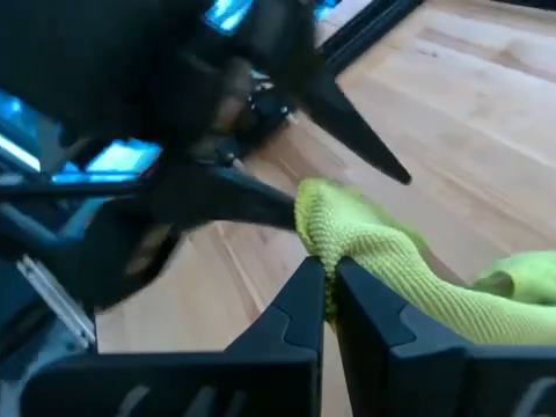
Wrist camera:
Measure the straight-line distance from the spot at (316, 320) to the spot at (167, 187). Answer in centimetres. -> 10.0
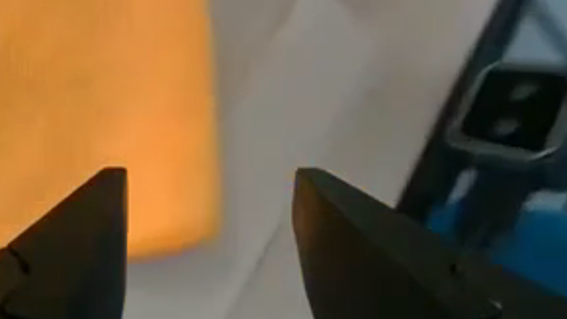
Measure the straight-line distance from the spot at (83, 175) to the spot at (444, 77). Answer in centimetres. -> 17.8
